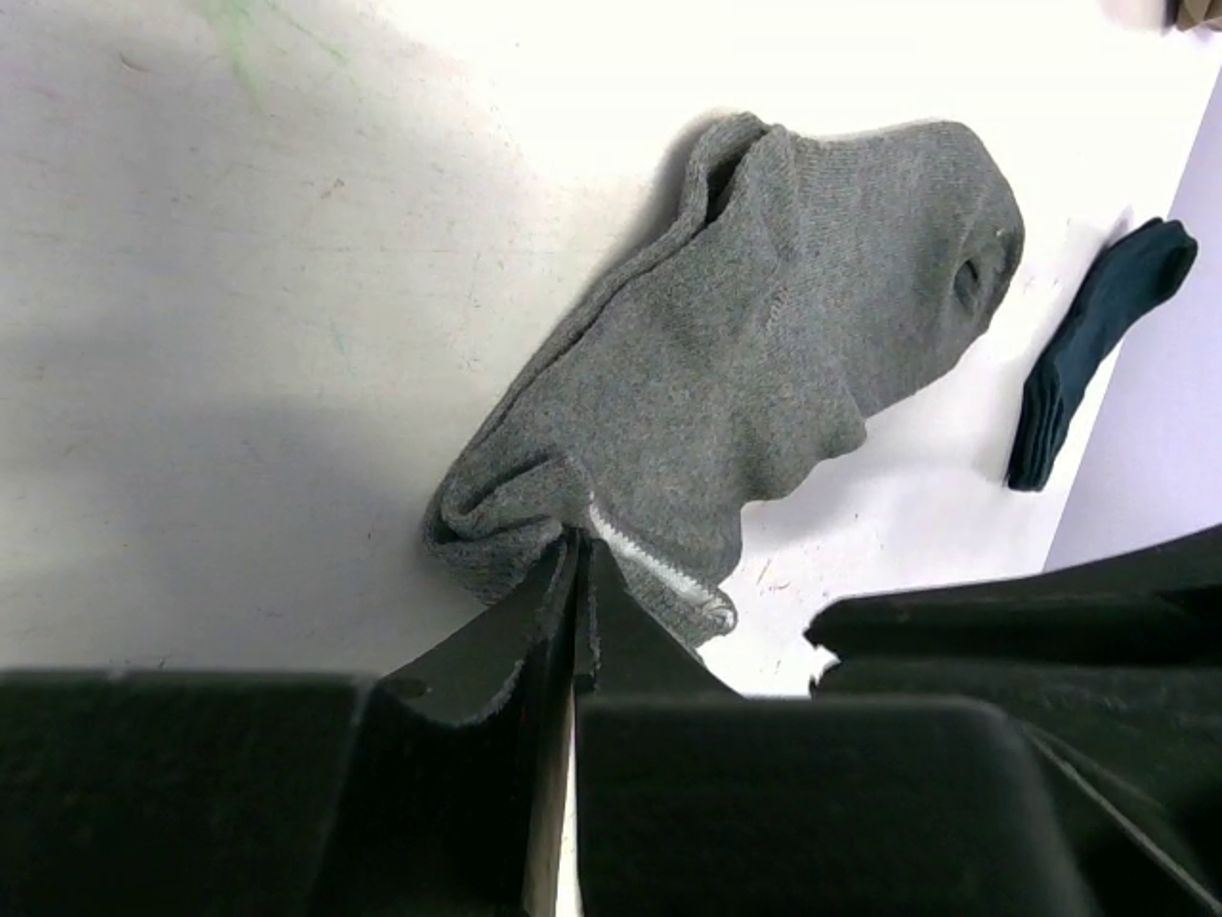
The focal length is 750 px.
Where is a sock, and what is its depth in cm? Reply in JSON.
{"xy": [1142, 268], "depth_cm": 44.3}
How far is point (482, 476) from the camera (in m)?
0.14
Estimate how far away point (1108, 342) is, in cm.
46.1
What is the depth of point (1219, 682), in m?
0.13
